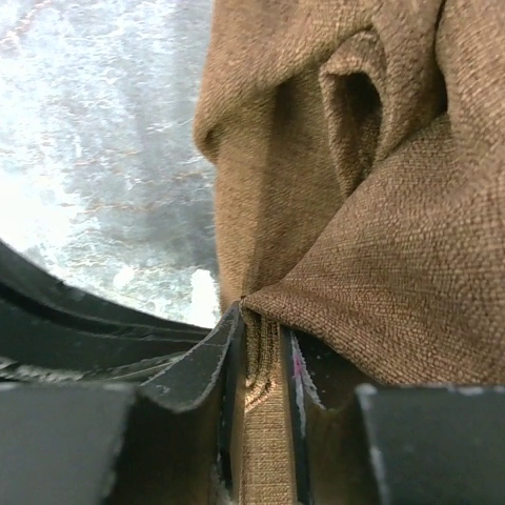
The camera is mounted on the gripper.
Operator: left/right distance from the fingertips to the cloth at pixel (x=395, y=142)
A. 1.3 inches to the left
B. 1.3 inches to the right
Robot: B. 1.3 inches to the right
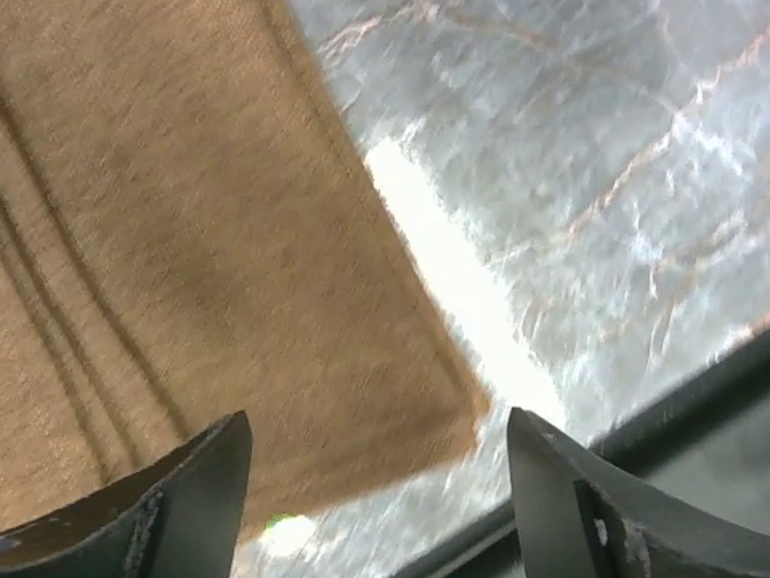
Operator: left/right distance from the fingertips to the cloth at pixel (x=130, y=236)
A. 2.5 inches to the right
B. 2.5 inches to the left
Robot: B. 2.5 inches to the left
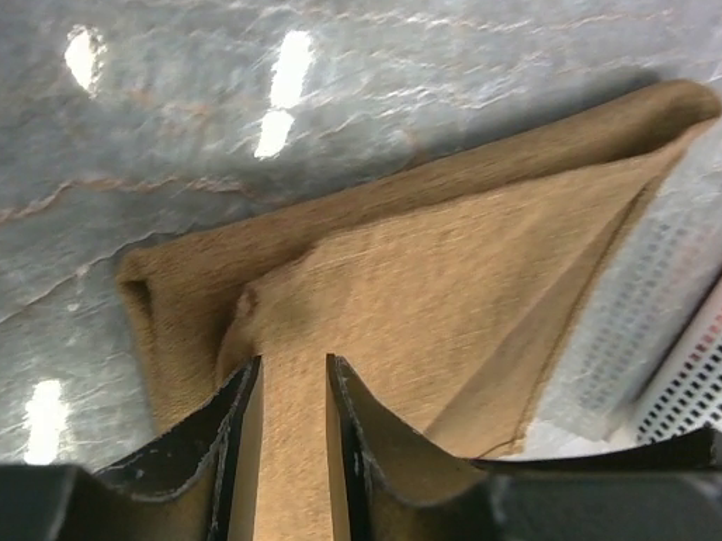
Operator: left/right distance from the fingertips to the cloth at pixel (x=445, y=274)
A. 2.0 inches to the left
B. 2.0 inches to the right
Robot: B. 2.0 inches to the right
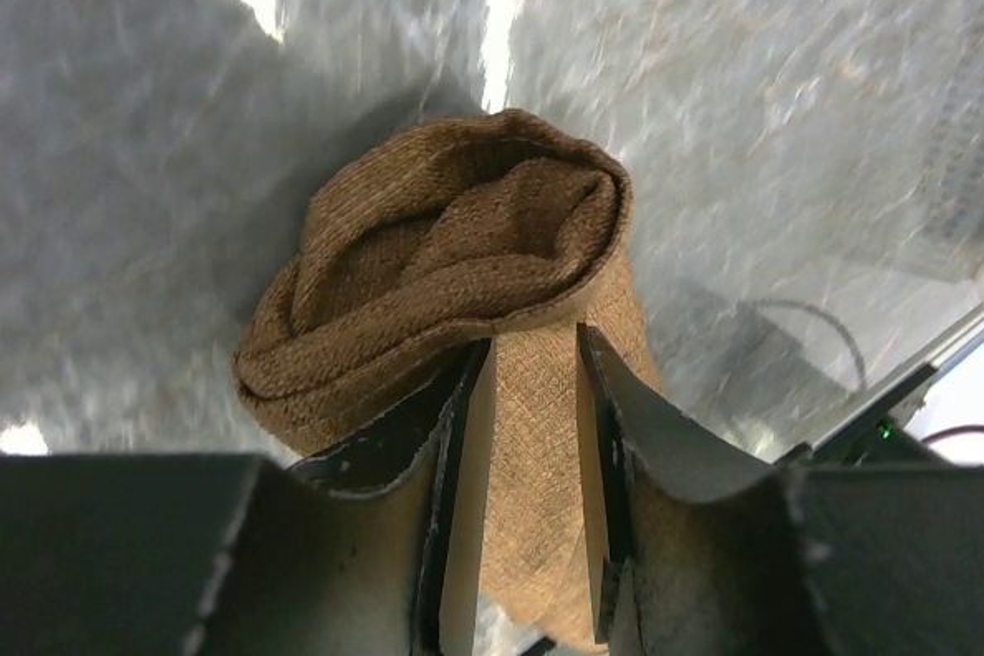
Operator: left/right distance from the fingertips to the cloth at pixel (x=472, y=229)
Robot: 0.4 inches to the left
